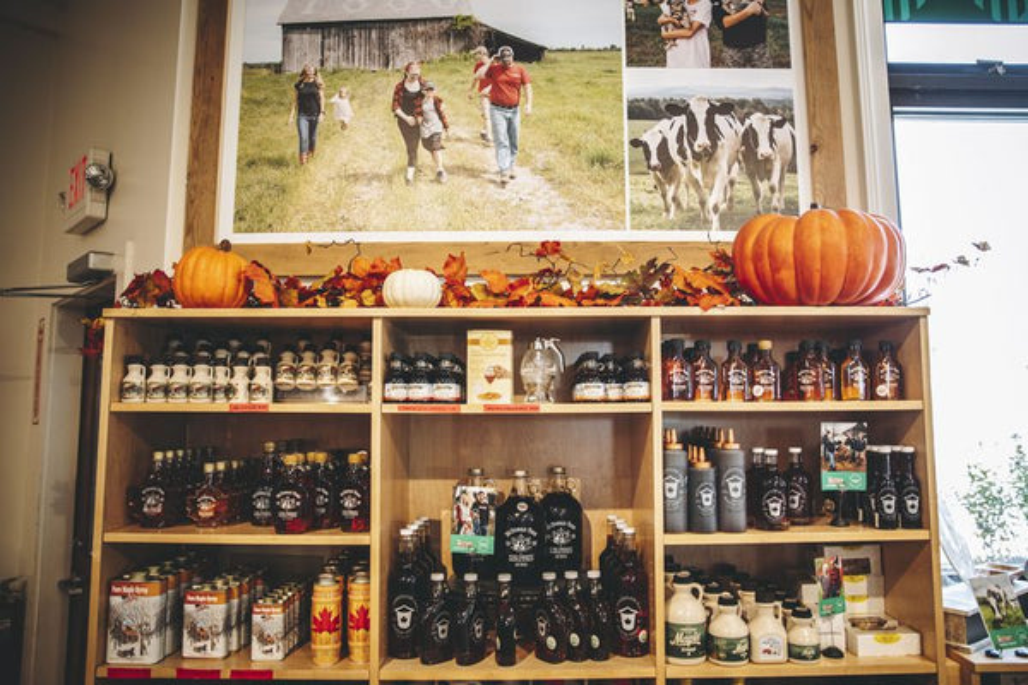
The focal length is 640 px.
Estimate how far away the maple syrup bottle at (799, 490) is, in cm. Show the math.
Opposite edges: (797, 446), (800, 524)
Actual size ≈ 26.9 cm
Size in the image = √((800 − 797)² + (524 − 446)²) = 78 px
Depth = focal length × actual size / size in the image = 640 × 26.9 / 78 = 220.7 cm
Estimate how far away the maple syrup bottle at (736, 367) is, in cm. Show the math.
Opposite edges: (736, 340), (734, 401)
Actual size ≈ 21.2 cm
Size in the image = √((736 − 734)² + (401 − 340)²) = 61 px
Depth = focal length × actual size / size in the image = 640 × 21.2 / 61 = 222.4 cm
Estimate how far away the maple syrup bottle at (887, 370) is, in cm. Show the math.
Opposite edges: (887, 341), (887, 400)
Actual size ≈ 20.2 cm
Size in the image = 400 − 341 = 59 px
Depth = focal length × actual size / size in the image = 640 × 20.2 / 59 = 219.1 cm
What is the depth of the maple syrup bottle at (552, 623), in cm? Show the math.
Opposite edges: (551, 571), (551, 663)
Actual size ≈ 29.9 cm
Size in the image = 663 − 571 = 92 px
Depth = focal length × actual size / size in the image = 640 × 29.9 / 92 = 208.0 cm
